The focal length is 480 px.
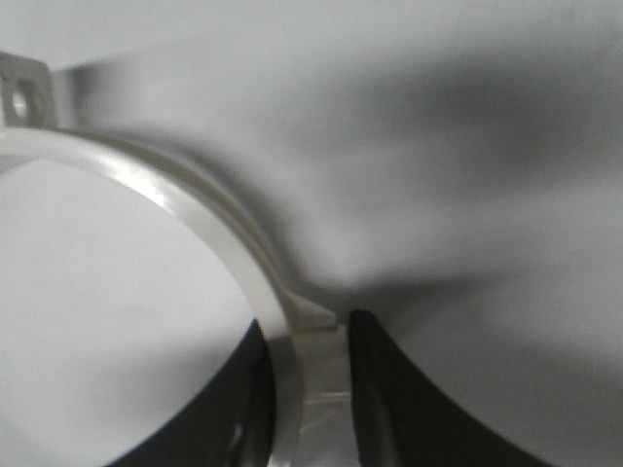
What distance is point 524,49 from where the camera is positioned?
0.359 feet

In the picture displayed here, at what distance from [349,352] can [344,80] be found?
0.064 meters

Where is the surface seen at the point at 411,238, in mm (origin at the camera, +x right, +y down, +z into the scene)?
(25, 4, 118)

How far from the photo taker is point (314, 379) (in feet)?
0.365

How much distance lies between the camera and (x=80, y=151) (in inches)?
4.00

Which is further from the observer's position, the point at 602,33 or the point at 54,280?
the point at 54,280

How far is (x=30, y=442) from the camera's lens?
0.134 metres

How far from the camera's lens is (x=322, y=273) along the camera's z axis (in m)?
0.121

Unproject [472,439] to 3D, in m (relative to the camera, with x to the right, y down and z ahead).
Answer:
(0.022, 0.029, 0.065)

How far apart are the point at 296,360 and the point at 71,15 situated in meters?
0.100

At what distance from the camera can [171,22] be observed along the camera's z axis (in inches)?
4.61

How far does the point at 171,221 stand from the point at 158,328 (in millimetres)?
29

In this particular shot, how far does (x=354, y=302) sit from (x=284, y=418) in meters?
0.032

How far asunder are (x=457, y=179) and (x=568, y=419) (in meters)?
0.066

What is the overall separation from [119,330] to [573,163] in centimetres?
12.0

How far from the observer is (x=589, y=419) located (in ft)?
0.388

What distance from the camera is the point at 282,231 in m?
0.121

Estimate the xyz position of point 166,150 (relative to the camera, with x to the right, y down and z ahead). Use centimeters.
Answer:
(-3.6, -1.8, 12.1)

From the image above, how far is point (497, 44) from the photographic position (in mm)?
110
